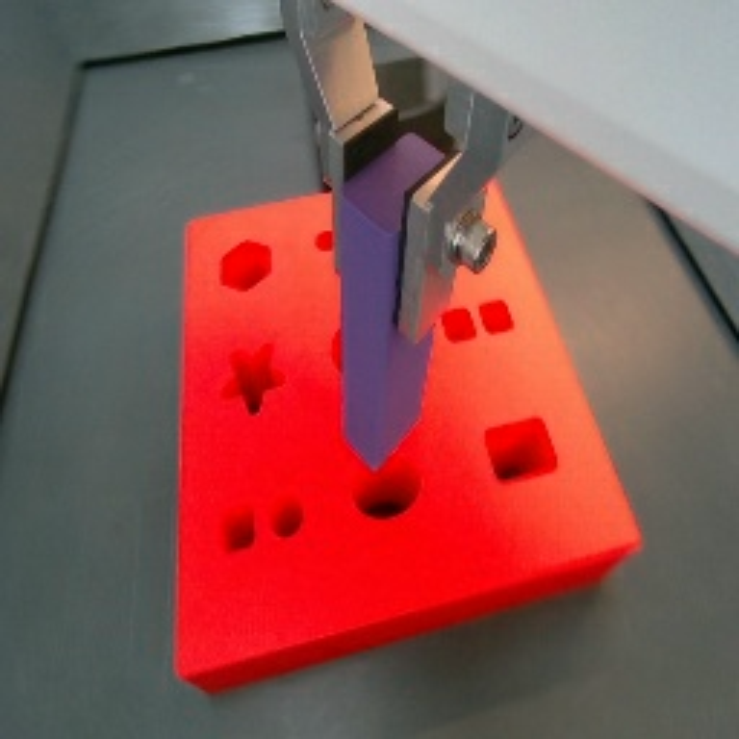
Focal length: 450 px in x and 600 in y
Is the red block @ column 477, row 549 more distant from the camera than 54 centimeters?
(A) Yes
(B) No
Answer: (B)
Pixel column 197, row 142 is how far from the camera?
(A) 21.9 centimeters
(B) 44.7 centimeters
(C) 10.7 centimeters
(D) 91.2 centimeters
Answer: (B)
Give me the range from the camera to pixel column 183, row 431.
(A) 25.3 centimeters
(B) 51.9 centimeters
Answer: (A)
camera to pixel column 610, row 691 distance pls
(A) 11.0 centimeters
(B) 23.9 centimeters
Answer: (B)
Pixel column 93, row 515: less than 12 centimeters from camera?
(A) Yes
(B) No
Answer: (B)
